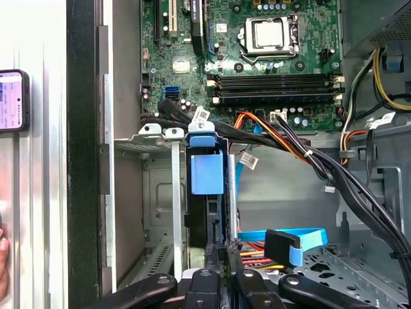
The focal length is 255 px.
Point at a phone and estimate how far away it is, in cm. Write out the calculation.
Pixel: (13, 99)
Opposite edges: (15, 68), (15, 130)
Size in pixels = 130 - 68 = 62 px
Real size ≈ 7.9 cm
Depth = focal length × real size / size in pixels = 255 × 7.9 / 62 = 32.5 cm
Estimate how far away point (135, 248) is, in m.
0.265
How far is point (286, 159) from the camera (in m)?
0.323
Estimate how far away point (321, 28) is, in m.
0.311
